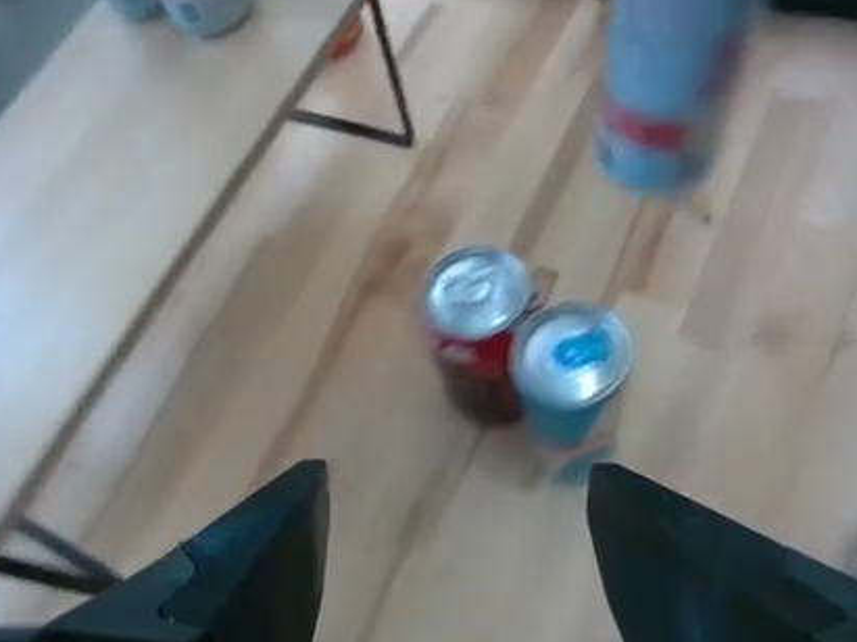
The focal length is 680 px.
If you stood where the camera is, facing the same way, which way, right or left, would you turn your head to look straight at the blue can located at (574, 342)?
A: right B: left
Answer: A: right
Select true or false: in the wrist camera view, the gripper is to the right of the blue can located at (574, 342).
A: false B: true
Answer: A: false
